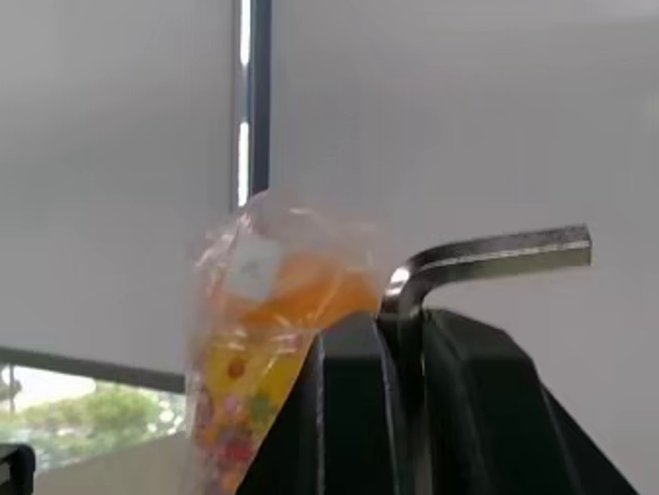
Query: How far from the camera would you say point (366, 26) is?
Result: 739 millimeters.
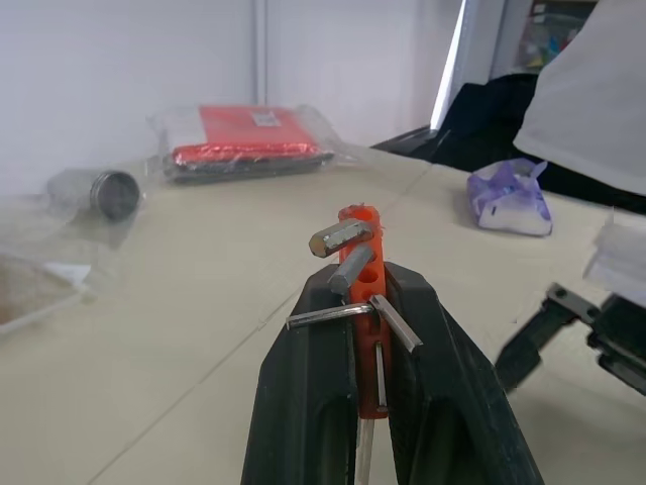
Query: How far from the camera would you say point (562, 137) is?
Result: 667 millimeters.
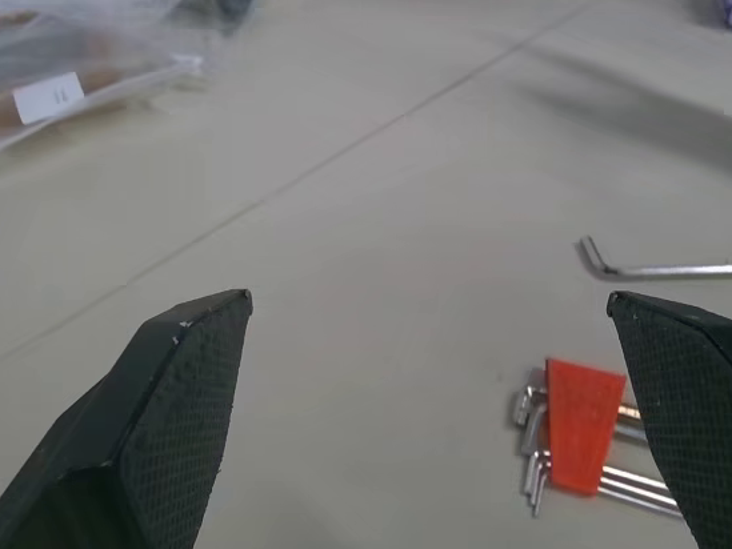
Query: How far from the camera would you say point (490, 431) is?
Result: 185 millimeters.
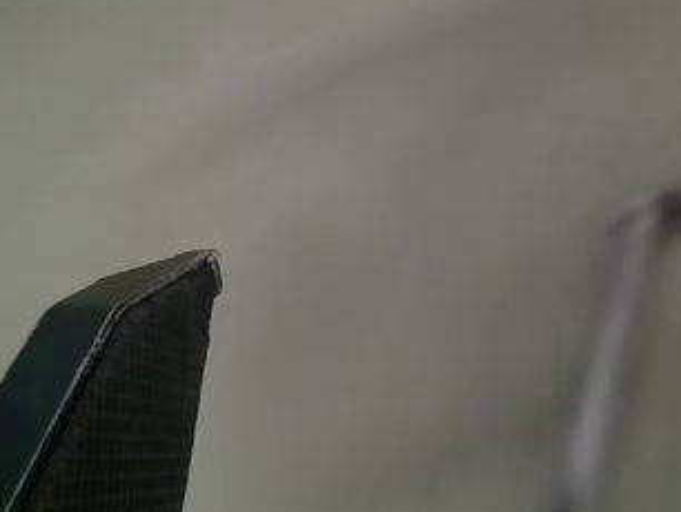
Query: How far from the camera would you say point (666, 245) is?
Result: 138 millimeters.
